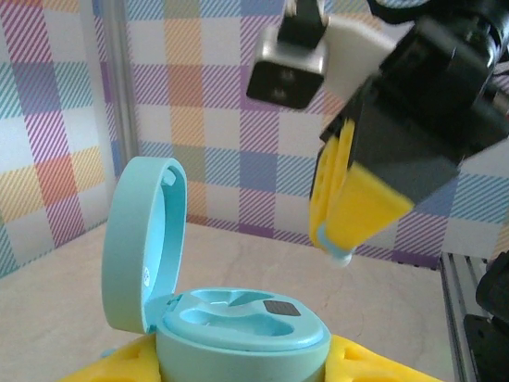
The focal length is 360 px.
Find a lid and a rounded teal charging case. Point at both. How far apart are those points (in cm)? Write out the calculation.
Lid: pixel (144, 238), depth ~ 6.4 cm
Rounded teal charging case: pixel (242, 352), depth ~ 6.4 cm
Difference in the image plane ~ 2.6 cm
Depth difference = 6.4 - 6.4 = 0.0 cm
Total distance = sqrt(difference in the image plane**2 + depth difference**2) = sqrt(2.6**2 + 0.0**2) = 2.6 cm
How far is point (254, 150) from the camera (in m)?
0.798
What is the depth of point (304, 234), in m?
0.827
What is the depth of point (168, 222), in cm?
10.8
